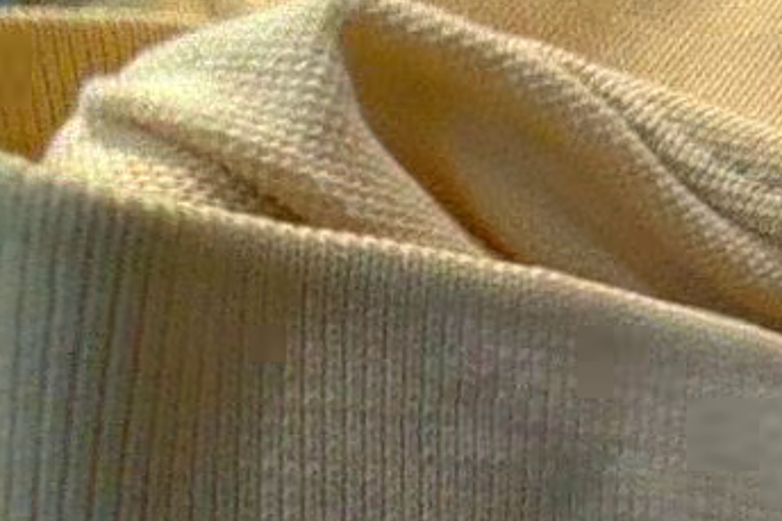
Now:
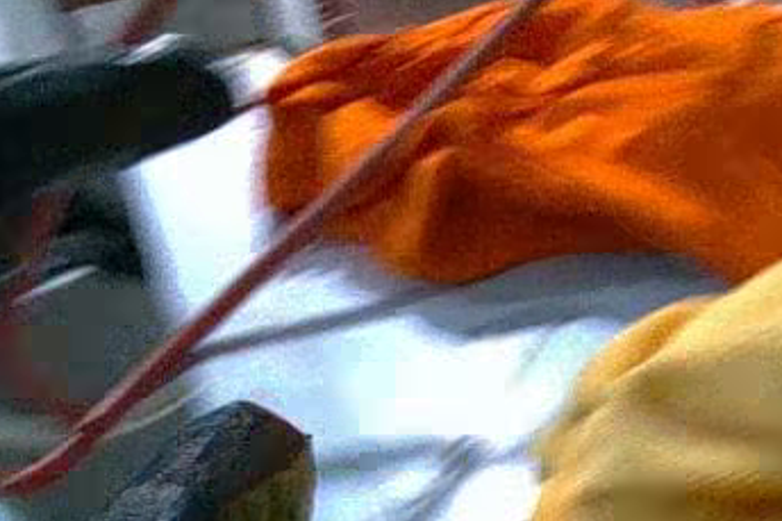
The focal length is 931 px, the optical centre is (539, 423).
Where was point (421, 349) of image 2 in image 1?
out of view
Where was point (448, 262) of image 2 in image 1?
out of view
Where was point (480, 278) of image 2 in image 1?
out of view
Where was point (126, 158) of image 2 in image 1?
out of view
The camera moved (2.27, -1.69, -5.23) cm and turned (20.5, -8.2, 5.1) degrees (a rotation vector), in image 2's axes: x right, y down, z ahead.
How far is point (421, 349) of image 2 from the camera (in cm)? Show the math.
Match in image 1: out of view, so can't triangulate
Estimated depth ≈ 29.7 cm
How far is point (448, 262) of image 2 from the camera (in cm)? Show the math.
Match in image 1: out of view, so can't triangulate
Estimated depth ≈ 31.6 cm
